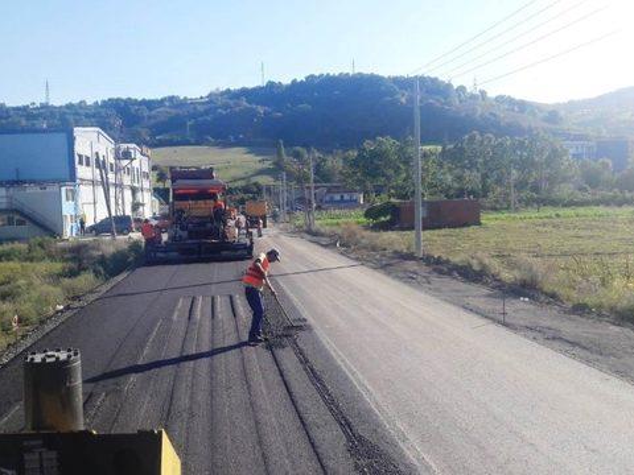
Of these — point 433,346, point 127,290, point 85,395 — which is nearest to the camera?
point 85,395

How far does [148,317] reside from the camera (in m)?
18.0

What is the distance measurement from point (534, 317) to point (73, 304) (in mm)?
11892

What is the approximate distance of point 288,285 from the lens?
2403cm

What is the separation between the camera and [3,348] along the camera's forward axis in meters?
15.8

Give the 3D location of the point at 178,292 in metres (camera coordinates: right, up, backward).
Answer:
(-3.73, -1.48, -22.88)

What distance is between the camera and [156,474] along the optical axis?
473 centimetres

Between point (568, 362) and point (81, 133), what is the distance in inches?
2353

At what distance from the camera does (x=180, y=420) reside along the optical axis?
9178 mm

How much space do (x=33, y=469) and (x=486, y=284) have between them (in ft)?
69.6

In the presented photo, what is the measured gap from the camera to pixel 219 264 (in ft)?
107

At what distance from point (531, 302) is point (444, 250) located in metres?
20.6

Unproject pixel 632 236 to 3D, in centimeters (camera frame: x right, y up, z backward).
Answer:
(1776, 4, -4716)

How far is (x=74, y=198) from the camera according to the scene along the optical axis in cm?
6329

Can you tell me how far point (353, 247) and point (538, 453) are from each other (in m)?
35.8

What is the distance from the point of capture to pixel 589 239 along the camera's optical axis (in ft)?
153

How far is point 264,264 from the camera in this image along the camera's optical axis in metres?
15.0

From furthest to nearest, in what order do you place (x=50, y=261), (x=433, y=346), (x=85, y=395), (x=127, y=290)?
1. (x=50, y=261)
2. (x=127, y=290)
3. (x=433, y=346)
4. (x=85, y=395)

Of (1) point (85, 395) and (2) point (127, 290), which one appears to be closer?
(1) point (85, 395)

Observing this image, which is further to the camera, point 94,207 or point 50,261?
point 94,207

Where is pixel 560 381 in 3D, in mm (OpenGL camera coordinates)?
(3203, -1901, -11013)

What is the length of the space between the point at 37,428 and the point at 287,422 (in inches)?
148

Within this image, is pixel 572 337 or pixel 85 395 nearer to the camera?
pixel 85 395
